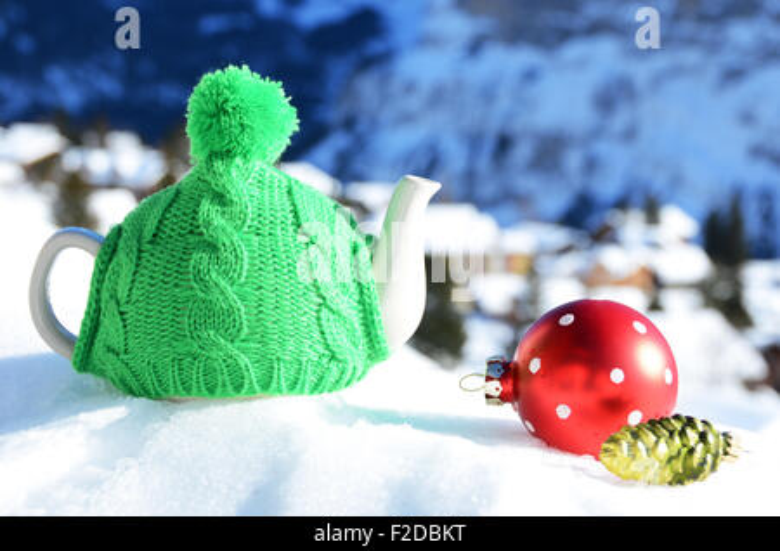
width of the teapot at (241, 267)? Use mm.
Just about 203mm.
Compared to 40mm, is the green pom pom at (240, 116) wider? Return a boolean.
true
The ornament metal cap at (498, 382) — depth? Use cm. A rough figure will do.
61cm.
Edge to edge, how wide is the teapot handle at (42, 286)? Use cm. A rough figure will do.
I'd estimate 4cm.
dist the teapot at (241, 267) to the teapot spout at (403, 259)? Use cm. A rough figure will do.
The distance is about 9cm.
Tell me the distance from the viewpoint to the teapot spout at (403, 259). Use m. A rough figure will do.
I'd say 0.62m.
